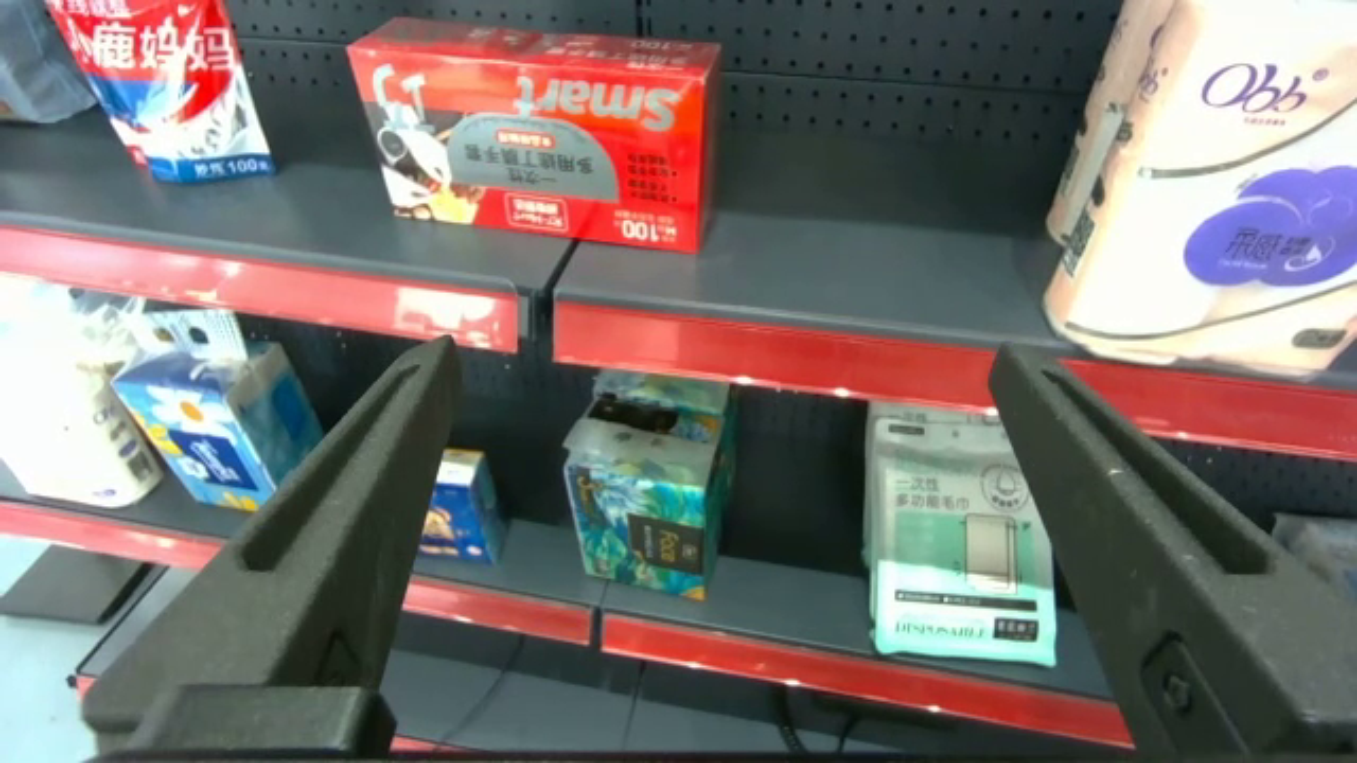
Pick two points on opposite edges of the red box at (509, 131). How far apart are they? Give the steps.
Physical size ≈ 23.0 cm
Edges: (370, 120), (712, 148)
Size in the image = √((712 − 370)² + (148 − 120)²) = 343 px
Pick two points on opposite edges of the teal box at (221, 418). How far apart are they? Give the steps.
Physical size ≈ 16.0 cm
Edges: (163, 459), (291, 369)
Size in the image = √((291 − 163)² + (459 − 369)²) = 156 px
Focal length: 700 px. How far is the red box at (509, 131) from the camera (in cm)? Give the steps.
Distance = focal length × physical size / size in the image = 700 × 23.0 / 343 = 46.9 cm
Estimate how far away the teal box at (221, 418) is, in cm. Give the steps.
Distance = focal length × physical size / size in the image = 700 × 16.0 / 156 = 71.8 cm
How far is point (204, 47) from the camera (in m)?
0.50
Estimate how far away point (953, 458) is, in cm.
70.7
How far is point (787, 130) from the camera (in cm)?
63.1
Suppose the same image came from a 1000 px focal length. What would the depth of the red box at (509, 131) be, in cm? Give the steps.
Distance = focal length × physical size / size in the image = 1000 × 23.0 / 343 = 67.1 cm
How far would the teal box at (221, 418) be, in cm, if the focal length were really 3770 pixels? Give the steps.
Distance = focal length × physical size / size in the image = 3770 × 16.0 / 156 = 386.7 cm
